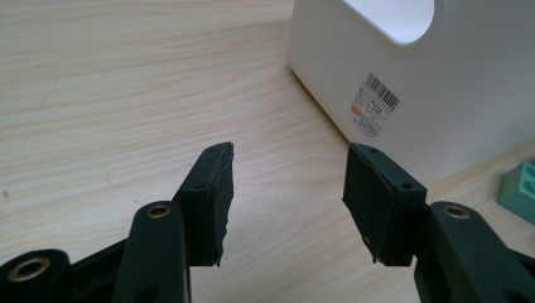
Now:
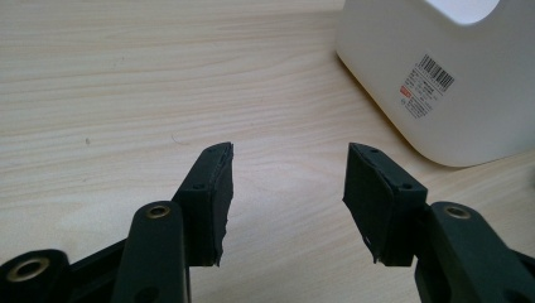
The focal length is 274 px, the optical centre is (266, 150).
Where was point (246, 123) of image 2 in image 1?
[192, 154]
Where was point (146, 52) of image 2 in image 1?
[83, 81]
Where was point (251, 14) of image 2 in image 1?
[201, 29]
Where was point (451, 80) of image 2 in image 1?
[396, 100]
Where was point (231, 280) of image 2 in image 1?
out of view
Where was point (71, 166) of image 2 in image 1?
out of view
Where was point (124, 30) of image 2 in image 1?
[58, 58]
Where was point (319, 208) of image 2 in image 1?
[270, 247]
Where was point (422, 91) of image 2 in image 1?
[371, 111]
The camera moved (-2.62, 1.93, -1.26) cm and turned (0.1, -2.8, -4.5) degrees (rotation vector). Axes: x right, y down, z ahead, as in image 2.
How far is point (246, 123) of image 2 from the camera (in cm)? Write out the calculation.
Same point in image 1: (192, 154)
Lens distortion: small
Without the rotation = (192, 154) rotated by (-0.1, 2.8, 4.5) degrees = (206, 149)
Disparity in x = 206 - 246 = -40 px
Pixels from centre = 206 - 266 = -60 px
Depth = (focal length * move right - pixels from centre * move ahead) / disparity = (274 * (-2.62) - (-60) * (-1.26)) / (-40) = (-717.88 - 75.6) / (-40) = -793.48 / (-40) = 19.8 cm
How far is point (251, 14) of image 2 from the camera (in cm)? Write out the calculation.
Same point in image 1: (201, 29)
Lens distortion: small
Without the rotation = (201, 29) rotated by (-0.1, 2.8, 4.5) degrees = (225, 27)
Disparity in x = 225 - 251 = -26 px
Pixels from centre = 225 - 266 = -41 px
Depth = (focal length * move right - pixels from centre * move ahead) / disparity = (274 * (-2.62) - (-41) * (-1.26)) / (-26) = (-717.88 - 51.66) / (-26) = -769.54 / (-26) = 29.6 cm
